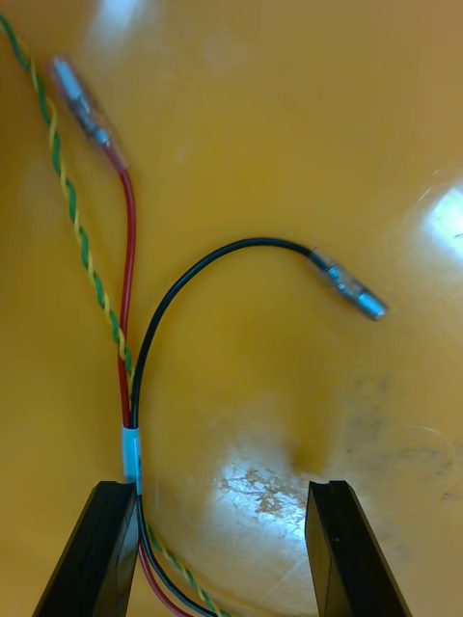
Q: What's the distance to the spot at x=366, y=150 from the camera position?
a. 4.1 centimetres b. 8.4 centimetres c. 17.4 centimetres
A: b
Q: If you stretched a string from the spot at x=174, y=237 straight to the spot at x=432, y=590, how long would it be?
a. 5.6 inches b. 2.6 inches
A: a
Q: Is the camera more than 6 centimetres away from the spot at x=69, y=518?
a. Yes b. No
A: a
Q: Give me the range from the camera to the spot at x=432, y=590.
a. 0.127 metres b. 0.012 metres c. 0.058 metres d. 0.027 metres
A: a
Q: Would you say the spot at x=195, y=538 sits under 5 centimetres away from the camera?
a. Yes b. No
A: b
